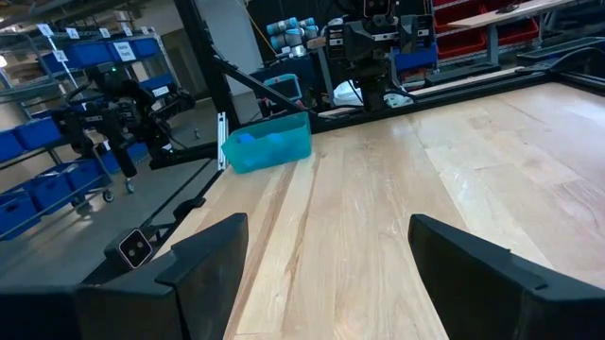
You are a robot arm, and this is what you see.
Estimate the camera's range to the teal plastic bin @ (267, 144). Tell me briefly.
Depth: 62 centimeters.
how wide the teal plastic bin @ (267, 144) is? Tell me briefly.
Around 18 centimeters, I'd say.
What's the range from the camera to the red plastic bin @ (450, 47)? Tell me briefly.
Looks like 383 centimeters.
